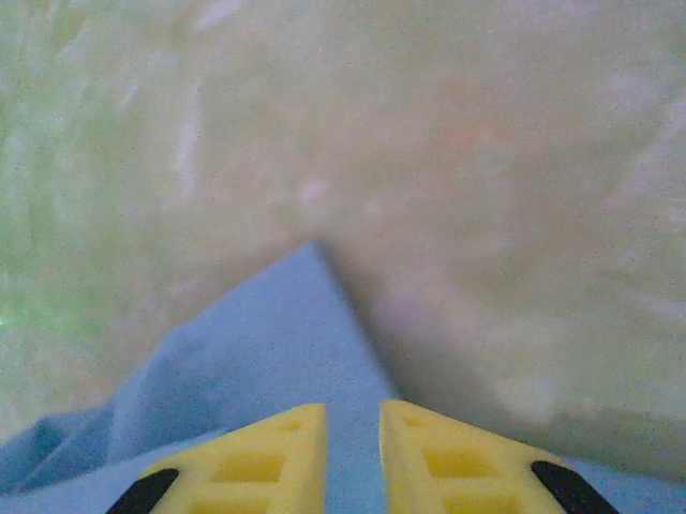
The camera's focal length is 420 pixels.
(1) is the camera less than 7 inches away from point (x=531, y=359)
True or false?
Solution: True.
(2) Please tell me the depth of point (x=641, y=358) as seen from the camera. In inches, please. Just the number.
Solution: 4.0
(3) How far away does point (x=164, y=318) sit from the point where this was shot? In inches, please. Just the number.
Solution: 6.9
